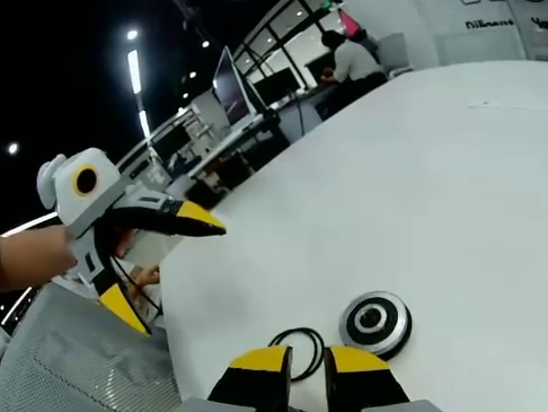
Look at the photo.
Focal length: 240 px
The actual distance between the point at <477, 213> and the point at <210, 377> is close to 0.27 m.
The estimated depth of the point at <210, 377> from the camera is 0.17 m.
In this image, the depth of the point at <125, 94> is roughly 3.00 m.
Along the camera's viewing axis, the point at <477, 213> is 0.14 m out.
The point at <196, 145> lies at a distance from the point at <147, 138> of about 1.42 m.
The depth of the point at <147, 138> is 4.52 m.
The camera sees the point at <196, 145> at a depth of 4.18 m.
